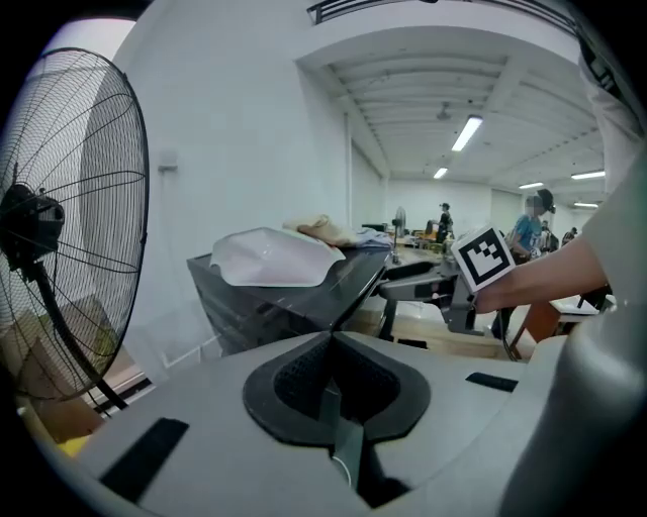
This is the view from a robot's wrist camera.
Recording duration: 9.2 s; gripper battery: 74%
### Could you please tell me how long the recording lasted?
The recording lasted 9.2 seconds.

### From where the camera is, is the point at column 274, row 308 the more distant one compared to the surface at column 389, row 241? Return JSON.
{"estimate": false}

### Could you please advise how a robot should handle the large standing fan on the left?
Hold its pole, avoiding the blades.

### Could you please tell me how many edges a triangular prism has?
A triangular prism has nine edges.

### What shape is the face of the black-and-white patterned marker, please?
It is square.

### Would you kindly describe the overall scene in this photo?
A wide-angle view shows a bright, white-walled indoor workspace with a large fan on the left and a dark, shiny box-like object holding a white item and some cloth. On the right, a person's arm reaches toward a dark device with a black-and-white patterned marker. Several people and more equipment are visible in the background.

